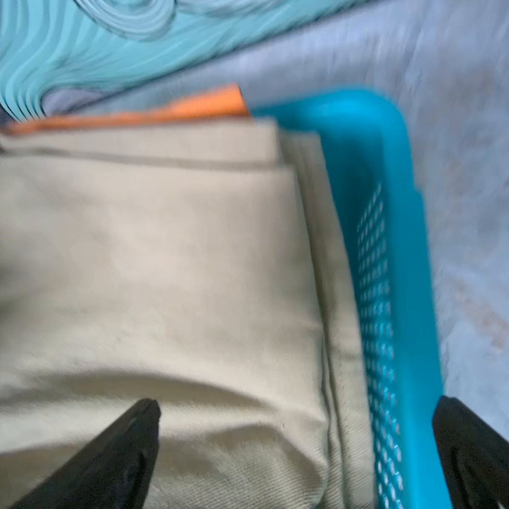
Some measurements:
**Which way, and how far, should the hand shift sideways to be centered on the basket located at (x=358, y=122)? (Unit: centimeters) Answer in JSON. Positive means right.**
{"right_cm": 3.7}

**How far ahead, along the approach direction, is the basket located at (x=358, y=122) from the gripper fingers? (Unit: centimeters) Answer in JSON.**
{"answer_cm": 11.2}

